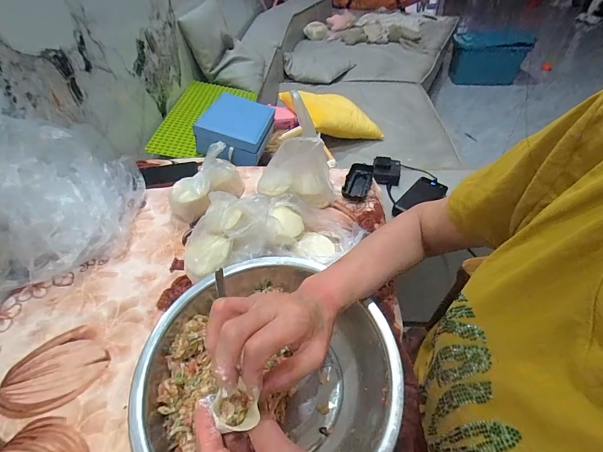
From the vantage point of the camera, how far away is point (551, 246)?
7.60 inches

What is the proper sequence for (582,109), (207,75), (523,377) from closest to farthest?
1. (523,377)
2. (582,109)
3. (207,75)

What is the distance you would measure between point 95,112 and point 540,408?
0.874 m

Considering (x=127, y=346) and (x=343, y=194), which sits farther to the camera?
(x=343, y=194)

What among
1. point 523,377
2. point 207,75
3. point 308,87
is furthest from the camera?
point 308,87

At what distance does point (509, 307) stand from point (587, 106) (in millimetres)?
154

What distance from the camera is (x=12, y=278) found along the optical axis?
484 mm

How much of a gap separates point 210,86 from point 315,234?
3.111 ft

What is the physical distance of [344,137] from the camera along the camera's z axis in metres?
1.220

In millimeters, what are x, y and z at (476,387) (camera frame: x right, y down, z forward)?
(122, 112, 208)

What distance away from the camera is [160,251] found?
54.0cm

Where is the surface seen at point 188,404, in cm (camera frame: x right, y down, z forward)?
(-11.6, 18.4, 30.7)

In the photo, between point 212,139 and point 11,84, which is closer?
point 11,84

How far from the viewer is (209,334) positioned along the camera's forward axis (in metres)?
0.245

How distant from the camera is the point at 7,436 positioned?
35.0 centimetres

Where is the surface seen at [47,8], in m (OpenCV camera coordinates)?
(-0.493, -0.422, 0.581)

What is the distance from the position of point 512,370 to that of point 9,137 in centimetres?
66.6

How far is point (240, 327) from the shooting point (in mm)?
237

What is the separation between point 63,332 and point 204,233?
0.823ft

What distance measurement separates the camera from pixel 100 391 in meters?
0.381

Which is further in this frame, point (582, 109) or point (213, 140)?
point (213, 140)

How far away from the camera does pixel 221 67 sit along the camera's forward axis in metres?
1.240

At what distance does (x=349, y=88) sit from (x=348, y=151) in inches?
32.55
